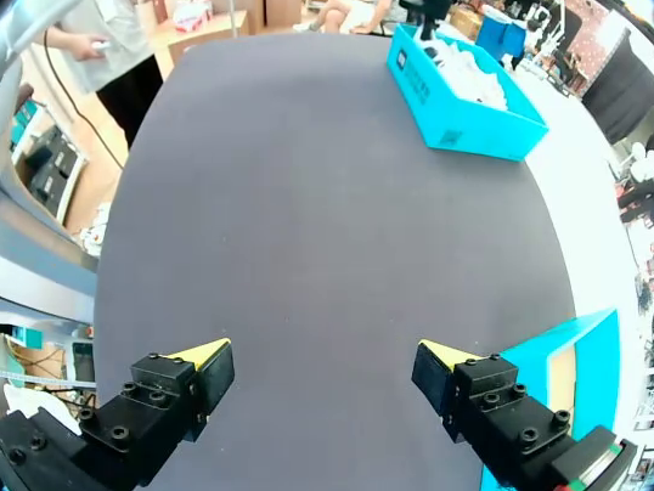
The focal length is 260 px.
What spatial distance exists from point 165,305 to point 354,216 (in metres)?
0.322

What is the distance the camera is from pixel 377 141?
46.2 cm

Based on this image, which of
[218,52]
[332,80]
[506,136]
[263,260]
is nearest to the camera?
[263,260]

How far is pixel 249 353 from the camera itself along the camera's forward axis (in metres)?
0.310

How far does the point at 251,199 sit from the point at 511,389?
401 millimetres

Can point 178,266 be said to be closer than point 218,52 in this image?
Yes

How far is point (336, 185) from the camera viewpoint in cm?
41.5

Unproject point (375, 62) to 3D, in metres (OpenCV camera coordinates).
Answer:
(0.138, -0.528, 0.593)

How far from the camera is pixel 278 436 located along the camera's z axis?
26.9 cm

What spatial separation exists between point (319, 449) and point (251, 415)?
0.342 feet

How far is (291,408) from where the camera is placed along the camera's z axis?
0.941 ft

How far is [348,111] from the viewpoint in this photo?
19.29 inches

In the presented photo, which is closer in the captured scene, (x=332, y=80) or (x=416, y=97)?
(x=416, y=97)

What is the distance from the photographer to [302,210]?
15.46 inches

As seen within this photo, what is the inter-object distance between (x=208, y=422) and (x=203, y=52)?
0.966m

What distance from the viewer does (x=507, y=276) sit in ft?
1.248

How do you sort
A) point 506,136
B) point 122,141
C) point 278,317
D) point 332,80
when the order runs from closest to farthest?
point 278,317 → point 506,136 → point 332,80 → point 122,141

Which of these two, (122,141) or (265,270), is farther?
(122,141)

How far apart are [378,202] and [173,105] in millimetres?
546

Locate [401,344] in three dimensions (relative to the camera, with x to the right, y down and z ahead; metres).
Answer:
(0.105, 0.138, 0.329)

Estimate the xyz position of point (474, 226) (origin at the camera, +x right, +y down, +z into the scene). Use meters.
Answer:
(0.268, -0.036, 0.411)

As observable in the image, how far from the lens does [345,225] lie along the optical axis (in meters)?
0.389

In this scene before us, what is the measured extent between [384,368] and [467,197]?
0.343 metres
